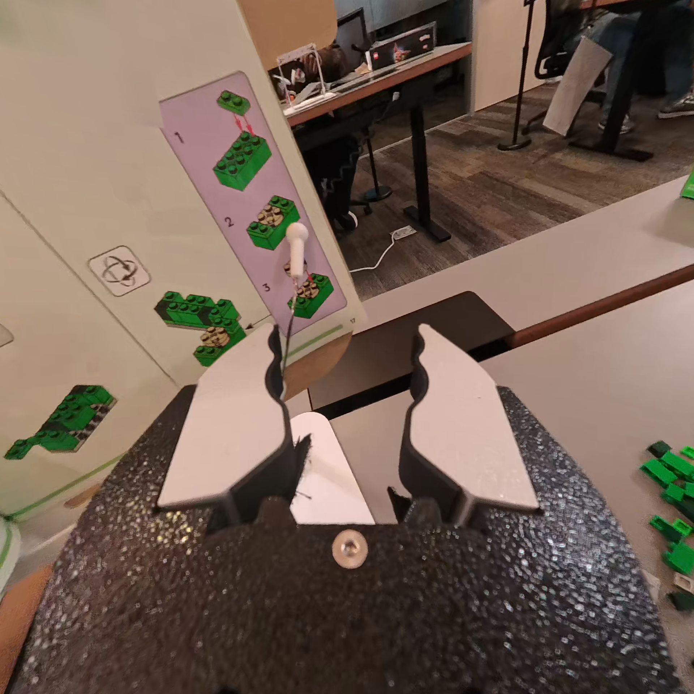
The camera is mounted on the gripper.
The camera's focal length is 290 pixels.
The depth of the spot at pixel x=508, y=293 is 38.3 cm.
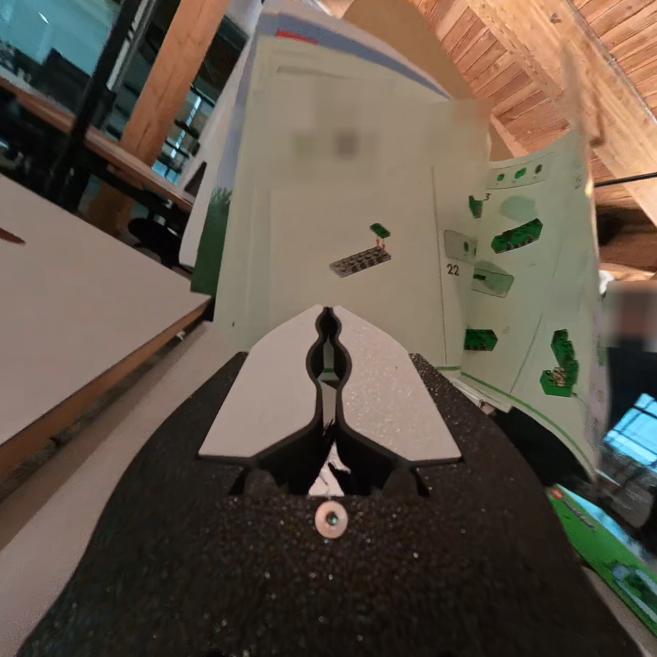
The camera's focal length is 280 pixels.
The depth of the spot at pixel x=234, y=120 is 15.6 cm.
